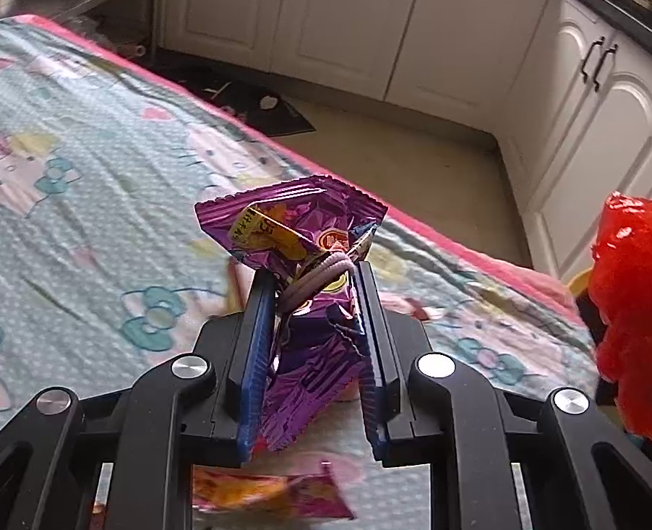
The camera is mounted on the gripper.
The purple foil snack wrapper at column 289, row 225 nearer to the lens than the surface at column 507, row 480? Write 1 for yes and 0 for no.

0

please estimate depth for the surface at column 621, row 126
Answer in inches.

29.3 inches.

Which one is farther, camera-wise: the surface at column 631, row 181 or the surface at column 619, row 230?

The surface at column 631, row 181.

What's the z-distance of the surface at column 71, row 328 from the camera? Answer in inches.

8.7 inches.

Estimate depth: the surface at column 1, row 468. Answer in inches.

2.0 inches.

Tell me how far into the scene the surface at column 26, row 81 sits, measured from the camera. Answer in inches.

13.6 inches.

